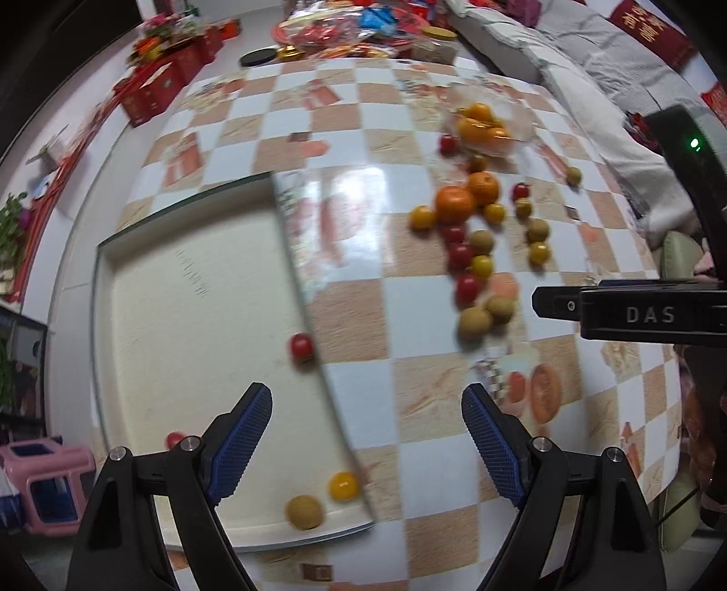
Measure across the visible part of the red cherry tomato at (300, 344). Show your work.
True size ~ 2.1 cm
Endpoints: (298, 333), (305, 361)
Size in pixels = sqrt((305 - 298)**2 + (361 - 333)**2) = 29 px
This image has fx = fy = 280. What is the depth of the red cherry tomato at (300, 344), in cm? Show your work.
Depth = focal length * true size / size in pixels = 280 * 2.1 / 29 = 20.3 cm
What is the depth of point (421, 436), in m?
0.19
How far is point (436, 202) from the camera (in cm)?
23.0
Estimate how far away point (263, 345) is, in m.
0.20
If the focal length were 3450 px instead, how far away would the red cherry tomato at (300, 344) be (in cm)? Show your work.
Depth = focal length * true size / size in pixels = 3450 * 2.1 / 29 = 249.8 cm
